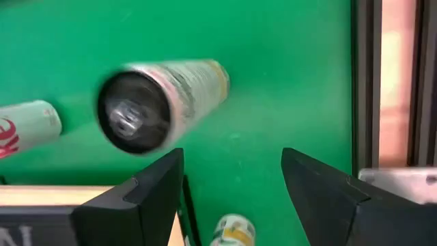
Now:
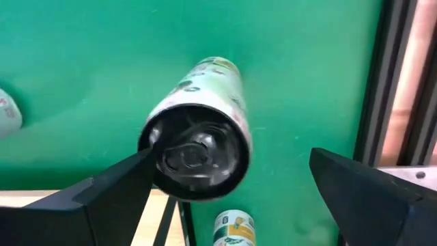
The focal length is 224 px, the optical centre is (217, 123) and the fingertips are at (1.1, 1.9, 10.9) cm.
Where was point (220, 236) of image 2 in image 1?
[217, 237]
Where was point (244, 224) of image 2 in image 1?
[240, 228]
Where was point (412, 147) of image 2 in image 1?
[416, 146]
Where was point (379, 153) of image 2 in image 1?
[376, 154]
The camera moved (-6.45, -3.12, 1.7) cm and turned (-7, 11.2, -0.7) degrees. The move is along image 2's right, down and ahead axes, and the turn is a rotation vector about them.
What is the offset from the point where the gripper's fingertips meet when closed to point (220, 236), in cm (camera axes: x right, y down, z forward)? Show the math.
Same point in image 1: (217, 237)
Lens distortion: small
With the camera's turn undone = (217, 237) rotated by (7, -11.2, 0.7) degrees = (173, 206)
Shift in x = 173 − 220 = -47 px
Pixels from centre = 173 − 217 = -44 px
Depth = (focal length × move right − pixels from centre × move ahead) / shift = (224 × (-6.45) − (-44) × 1.7) / (-47) = (-1444.8 − (-74.8)) / (-47) = -1370 / (-47) = 29.1 cm
Right of the camera = (x − centre x) × depth / focal length = (220 − 217) × 29.1 / 224 = 0.4 cm
Down from the camera = (y − centre y) × depth / focal length = (236 − 123) × 29.1 / 224 = 14.7 cm
Offset = (right, down, depth) − fingertips = (0.4, 14.7, 29.1) − (1.1, 1.9, 10.9) = (-0.7, 12.8, 18.2) cm
If I closed now, would that point be between the fingertips? no
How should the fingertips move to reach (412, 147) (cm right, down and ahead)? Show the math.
Same point in image 1: (416, 146)
Lens distortion: small
With the camera's turn undone = (416, 146) rotated by (7, -11.2, 0.7) degrees = (348, 119)
Shift in x = 348 − 412 = -64 px
Pixels from centre = 348 − 217 = 131 px
Depth = (focal length × move right − pixels from centre × move ahead) / shift = (224 × (-6.45) − 131 × 1.7) / (-64) = (-1444.8 − 222.7) / (-64) = -1667.5 / (-64) = 26.1 cm
Right of the camera ≈ 23.0 cm
Down from the camera ≈ 2.8 cm
Offset = (right, down, depth) − fingertips = (23.0, 2.8, 26.1) − (1.1, 1.9, 10.9) = (21.9, 0.9, 15.2) cm
If I closed now, would that point be between the fingertips? no
